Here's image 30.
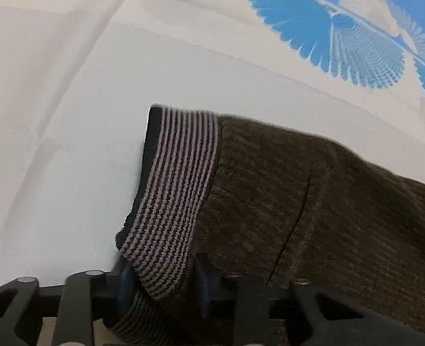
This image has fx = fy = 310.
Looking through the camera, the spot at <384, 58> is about 15.1 inches away.
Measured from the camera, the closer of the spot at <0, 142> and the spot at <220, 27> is the spot at <0, 142>.
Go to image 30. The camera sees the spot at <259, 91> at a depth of 11.5 inches.
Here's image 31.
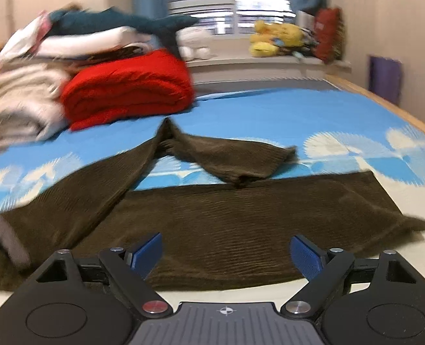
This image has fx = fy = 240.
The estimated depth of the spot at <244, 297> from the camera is 11.9 inches.
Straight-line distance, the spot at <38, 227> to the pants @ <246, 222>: 16.6 inches.
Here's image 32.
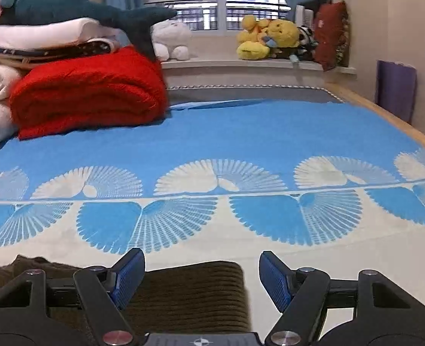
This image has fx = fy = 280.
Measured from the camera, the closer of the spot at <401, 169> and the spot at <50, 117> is the spot at <401, 169>.
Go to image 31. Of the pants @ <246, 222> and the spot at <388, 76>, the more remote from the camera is the spot at <388, 76>.
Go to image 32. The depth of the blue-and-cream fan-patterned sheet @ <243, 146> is 30.1 inches.
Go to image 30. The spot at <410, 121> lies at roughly 13.8 inches from the camera.
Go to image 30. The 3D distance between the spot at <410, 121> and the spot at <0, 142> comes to 18.2 inches.
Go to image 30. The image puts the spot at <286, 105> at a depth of 11.7 inches.
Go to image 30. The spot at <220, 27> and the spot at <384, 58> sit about 10.0 inches from each other.
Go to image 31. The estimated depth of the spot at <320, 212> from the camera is 17.1 inches.
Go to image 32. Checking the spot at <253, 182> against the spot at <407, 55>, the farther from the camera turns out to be the spot at <407, 55>.
